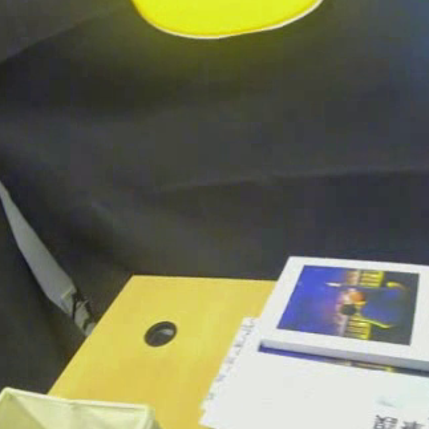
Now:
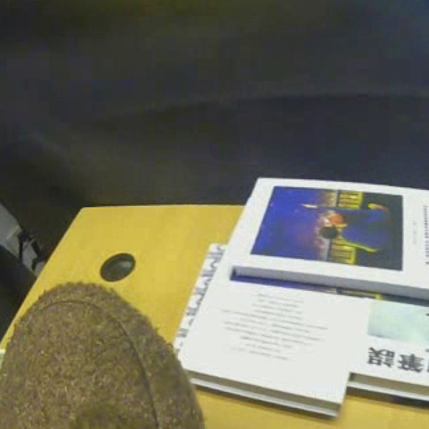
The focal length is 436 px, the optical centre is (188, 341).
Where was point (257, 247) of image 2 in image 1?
[283, 322]
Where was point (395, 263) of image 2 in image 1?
[405, 338]
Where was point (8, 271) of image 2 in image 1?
[60, 326]
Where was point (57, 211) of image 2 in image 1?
[110, 277]
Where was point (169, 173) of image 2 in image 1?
[213, 245]
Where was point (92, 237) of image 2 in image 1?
[139, 304]
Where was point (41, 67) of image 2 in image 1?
[99, 139]
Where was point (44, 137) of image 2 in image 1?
[101, 205]
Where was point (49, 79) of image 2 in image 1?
[107, 151]
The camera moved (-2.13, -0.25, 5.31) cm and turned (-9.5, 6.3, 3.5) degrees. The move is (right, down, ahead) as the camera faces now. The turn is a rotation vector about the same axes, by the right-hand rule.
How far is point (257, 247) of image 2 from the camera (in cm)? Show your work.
Same point in image 1: (283, 322)
Lens distortion: too large to triangulate
Depth ~ 45.1 cm
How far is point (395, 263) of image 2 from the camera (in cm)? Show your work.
Same point in image 1: (405, 338)
Lens distortion: too large to triangulate
Depth ~ 38.8 cm
